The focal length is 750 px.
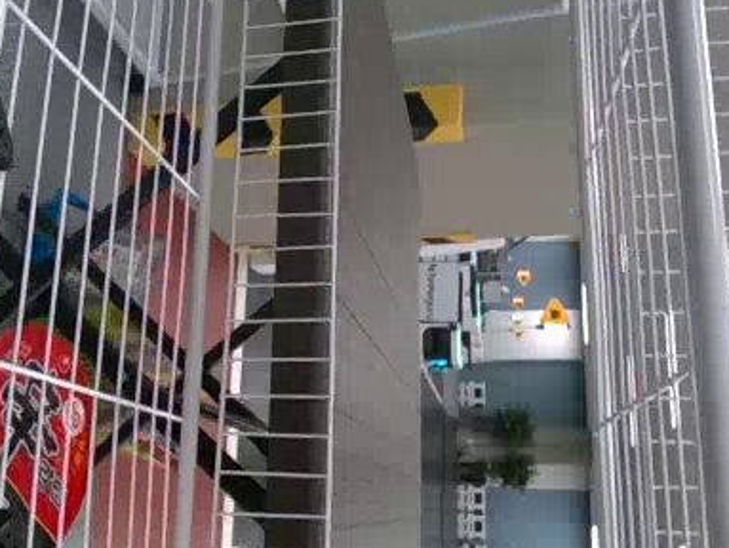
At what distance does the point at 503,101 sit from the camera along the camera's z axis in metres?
1.682

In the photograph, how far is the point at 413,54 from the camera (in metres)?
1.747

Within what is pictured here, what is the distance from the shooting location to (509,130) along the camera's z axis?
5.635 feet

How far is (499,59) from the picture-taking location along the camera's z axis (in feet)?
5.585
